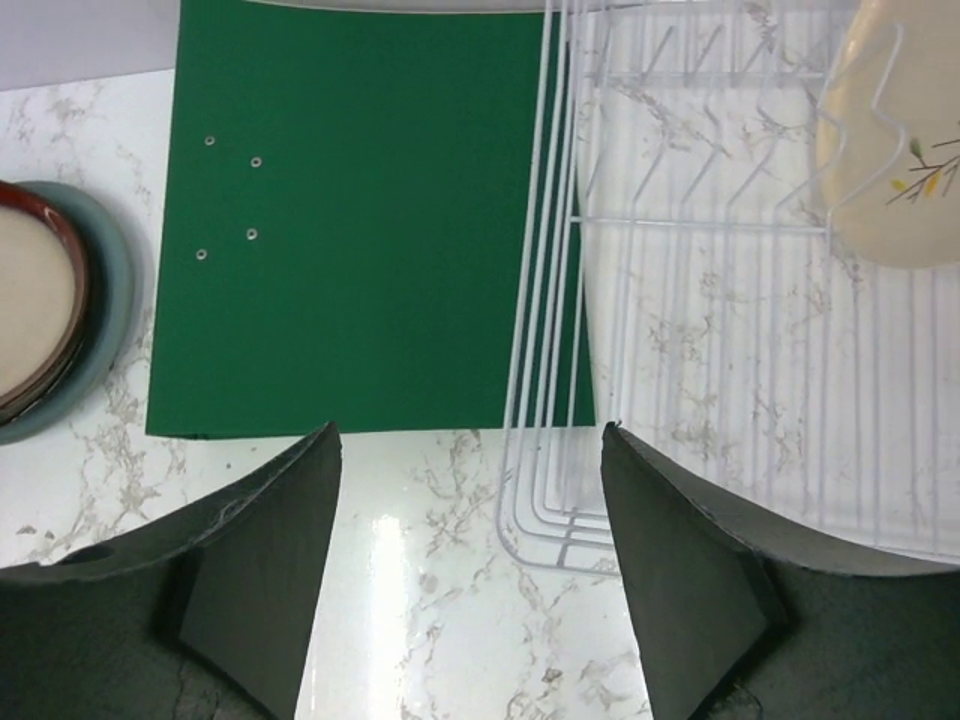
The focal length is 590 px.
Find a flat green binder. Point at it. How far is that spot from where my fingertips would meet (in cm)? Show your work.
Where the fingertips would meet: pixel (469, 443), depth ≈ 14.9 cm
Flat green binder: pixel (360, 225), depth ≈ 39.7 cm
Forward = object depth − fingertip depth = 39.7 − 14.9 = 24.8 cm
Right of the fingertips ≈ -7.7 cm
Down from the fingertips ≈ -11.3 cm
Straight-line distance = √(forward² + right² + down²) = √(24.8² + (-7.7)² + (-11.3)²) = 28.3 cm
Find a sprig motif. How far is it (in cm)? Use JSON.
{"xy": [933, 170], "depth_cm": 30.0}
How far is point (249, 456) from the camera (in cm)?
42.8
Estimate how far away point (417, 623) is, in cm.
38.4
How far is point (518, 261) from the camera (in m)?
0.402
